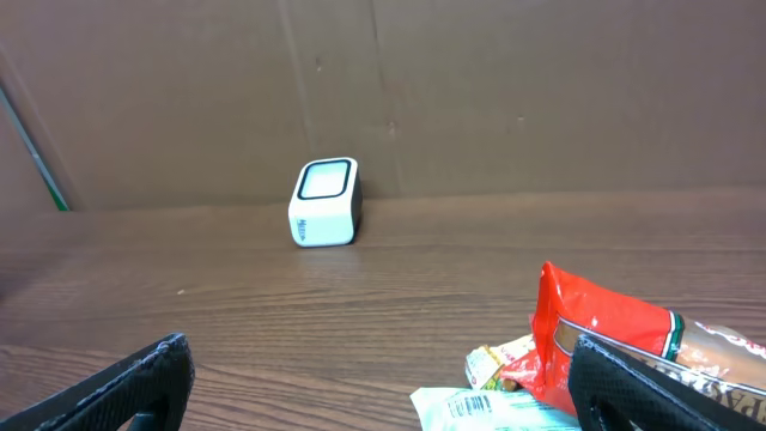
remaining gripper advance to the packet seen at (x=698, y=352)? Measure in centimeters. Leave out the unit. 6.5
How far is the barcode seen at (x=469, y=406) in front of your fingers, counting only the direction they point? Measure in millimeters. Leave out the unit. 79
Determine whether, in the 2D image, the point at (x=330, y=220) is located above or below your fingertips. above
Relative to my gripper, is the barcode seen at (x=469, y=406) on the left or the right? right
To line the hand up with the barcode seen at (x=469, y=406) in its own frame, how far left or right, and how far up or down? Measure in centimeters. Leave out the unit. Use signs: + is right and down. [5.0, 11.5]
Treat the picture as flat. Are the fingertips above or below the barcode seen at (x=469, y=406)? above
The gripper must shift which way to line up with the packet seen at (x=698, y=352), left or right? right
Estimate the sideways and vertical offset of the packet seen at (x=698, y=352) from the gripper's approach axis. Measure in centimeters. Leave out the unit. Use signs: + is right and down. [14.8, 6.2]
